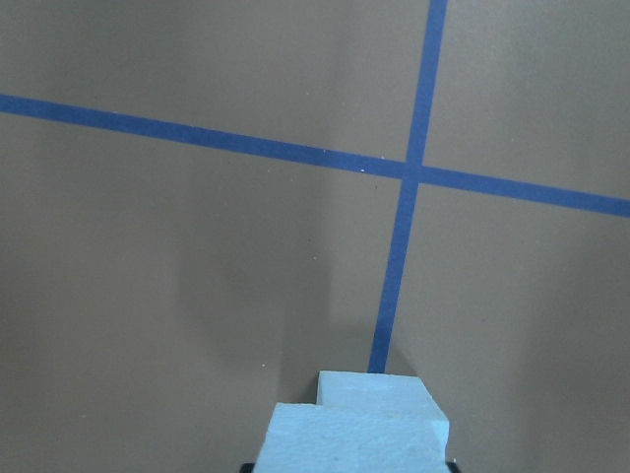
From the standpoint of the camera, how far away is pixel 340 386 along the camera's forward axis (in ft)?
0.809

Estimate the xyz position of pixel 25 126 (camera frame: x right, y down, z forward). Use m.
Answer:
(-0.164, -0.063, 0.257)

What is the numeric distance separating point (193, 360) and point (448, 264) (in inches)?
6.29

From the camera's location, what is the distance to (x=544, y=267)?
0.884 feet

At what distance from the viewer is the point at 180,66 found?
257 millimetres

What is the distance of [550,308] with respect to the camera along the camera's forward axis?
0.271m

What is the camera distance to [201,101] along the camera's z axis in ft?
0.849

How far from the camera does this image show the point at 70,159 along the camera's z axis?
259 mm

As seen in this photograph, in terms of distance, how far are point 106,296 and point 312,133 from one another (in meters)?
0.151

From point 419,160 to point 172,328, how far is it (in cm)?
17.4

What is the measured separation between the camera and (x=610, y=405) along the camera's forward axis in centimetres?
27.6

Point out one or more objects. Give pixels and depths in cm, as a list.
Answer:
- held block (354, 438): 14.8 cm

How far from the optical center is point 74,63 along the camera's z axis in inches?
10.07

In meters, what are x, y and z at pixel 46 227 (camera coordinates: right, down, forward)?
(-0.154, -0.006, 0.261)

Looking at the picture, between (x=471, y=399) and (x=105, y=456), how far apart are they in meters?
0.220
